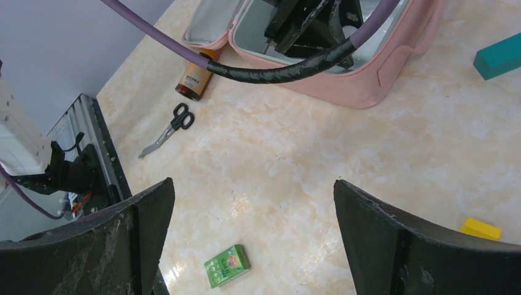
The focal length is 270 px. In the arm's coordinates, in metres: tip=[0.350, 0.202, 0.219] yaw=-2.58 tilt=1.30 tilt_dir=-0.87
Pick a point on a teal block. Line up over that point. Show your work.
Teal block: at (498, 58)
Going straight down, the gripper lands at: (333, 226)
Gap right in the image ≈ 0.191 m
Gap up in the image ≈ 0.149 m
Image right, in the arm's axes = (cos(yaw), sin(yaw)) = (cos(-2.58), sin(-2.58)) = (-0.846, -0.533)
Image up, in the arm's axes = (-sin(yaw), cos(yaw)) = (0.533, -0.846)
Move = gap right × image right + gap up × image up = 0.191 × (-0.846, -0.533) + 0.149 × (0.533, -0.846) = (-0.082, -0.228) m
Target = tip + move = (0.350, 0.202) + (-0.082, -0.228) = (0.268, -0.026) m
Length of the move = √((-0.082)² + (-0.228)²) = 0.242 m
Lined up before moving (within 0.02 m)? 0.242 ≥ 0.02, so no
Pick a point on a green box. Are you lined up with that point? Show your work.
Green box: at (228, 264)
Going straight down, the gripper lands at: (333, 226)
Gap right in the image ≈ -0.139 m
Gap up in the image ≈ -0.043 m
Image right, in the arm's axes = (cos(yaw), sin(yaw)) = (cos(-2.58), sin(-2.58)) = (-0.846, -0.533)
Image up, in the arm's axes = (-sin(yaw), cos(yaw)) = (0.533, -0.846)
Move = gap right × image right + gap up × image up = -0.139 × (-0.846, -0.533) + (-0.043) × (0.533, -0.846) = (0.095, 0.110) m
Target = tip + move = (0.350, 0.202) + (0.095, 0.110) = (0.445, 0.312) m
Length of the move = √(0.095² + 0.110²) = 0.145 m
Lined up (within 0.02 m)? 0.145 ≥ 0.02, so no
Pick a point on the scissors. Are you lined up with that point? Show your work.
Scissors: at (179, 122)
Going straight down, the gripper lands at: (333, 226)
Gap right in the image ≈ -0.268 m
Gap up in the image ≈ 0.204 m
Image right, in the arm's axes = (cos(yaw), sin(yaw)) = (cos(-2.58), sin(-2.58)) = (-0.846, -0.533)
Image up, in the arm's axes = (-sin(yaw), cos(yaw)) = (0.533, -0.846)
Move = gap right × image right + gap up × image up = -0.268 × (-0.846, -0.533) + 0.204 × (0.533, -0.846) = (0.335, -0.030) m
Target = tip + move = (0.350, 0.202) + (0.335, -0.030) = (0.685, 0.172) m
Length of the move = √(0.335² + (-0.030)²) = 0.336 m
Lined up (within 0.02 m)? 0.336 ≥ 0.02, so no
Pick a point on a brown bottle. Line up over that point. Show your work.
Brown bottle: at (196, 77)
Going straight down, the gripper lands at: (333, 226)
Gap right in the image ≈ -0.207 m
Gap up in the image ≈ 0.264 m
Image right, in the arm's axes = (cos(yaw), sin(yaw)) = (cos(-2.58), sin(-2.58)) = (-0.846, -0.533)
Image up, in the arm's axes = (-sin(yaw), cos(yaw)) = (0.533, -0.846)
Move = gap right × image right + gap up × image up = -0.207 × (-0.846, -0.533) + 0.264 × (0.533, -0.846) = (0.316, -0.113) m
Target = tip + move = (0.350, 0.202) + (0.316, -0.113) = (0.666, 0.089) m
Length of the move = √(0.316² + (-0.113)²) = 0.336 m
Lined up before moving (within 0.02 m)? 0.336 ≥ 0.02, so no
